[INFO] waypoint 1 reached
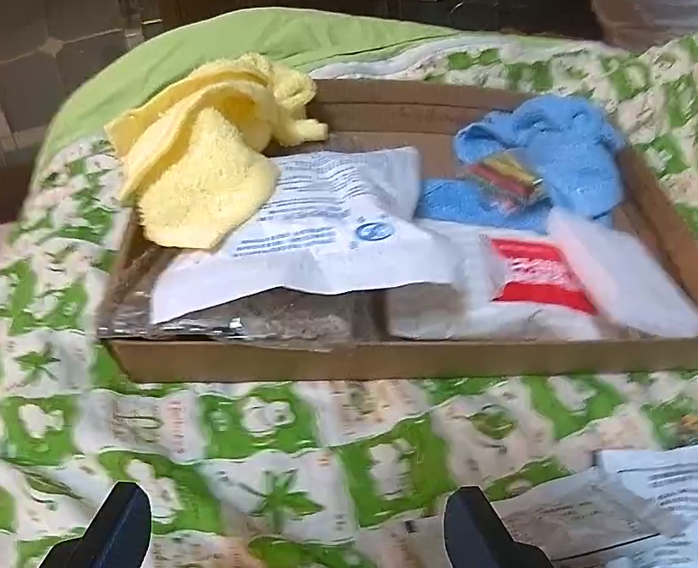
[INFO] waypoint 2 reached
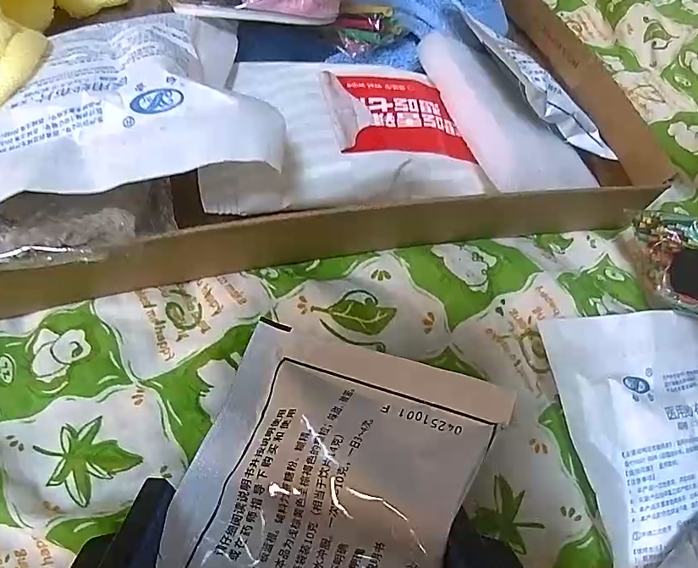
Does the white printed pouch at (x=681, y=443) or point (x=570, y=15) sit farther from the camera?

point (x=570, y=15)

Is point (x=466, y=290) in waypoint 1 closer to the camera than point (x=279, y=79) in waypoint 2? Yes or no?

No

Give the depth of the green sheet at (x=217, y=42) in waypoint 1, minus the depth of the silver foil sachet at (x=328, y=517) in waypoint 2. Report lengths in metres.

0.302

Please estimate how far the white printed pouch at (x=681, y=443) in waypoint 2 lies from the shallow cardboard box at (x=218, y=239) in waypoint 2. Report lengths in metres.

0.163

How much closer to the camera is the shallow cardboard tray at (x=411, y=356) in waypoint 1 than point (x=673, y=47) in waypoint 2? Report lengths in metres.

0.036

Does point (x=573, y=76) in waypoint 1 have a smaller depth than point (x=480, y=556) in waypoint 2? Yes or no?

No

